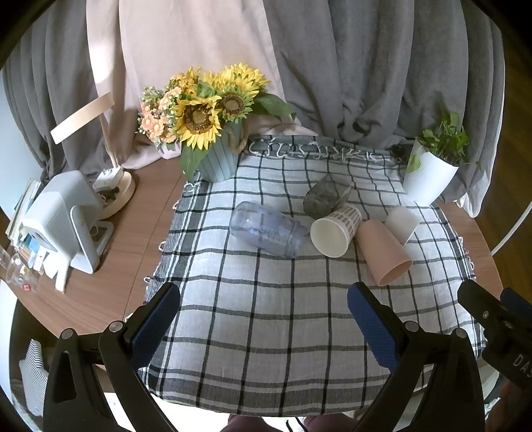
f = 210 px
Prompt: Coming at the patterned paper cup near [333, 231] from the side opposite the pale blue vase: is that the left or right in the camera image?
Response: right

Prompt: If sunlight bounced off a mirror at the pale blue vase and landed on the tan cup near [388, 260], which way in the frame would the reflected light travel, left or right?
Response: right

Prompt: If a radar at the camera scanned the scene, which of the tan cup near [388, 260] or the pale blue vase would give the longer echo delay?
Response: the pale blue vase

Prompt: Does hugging the left side of the frame give less or more clearance from the tan cup near [388, 260] than hugging the right side?
Response: more

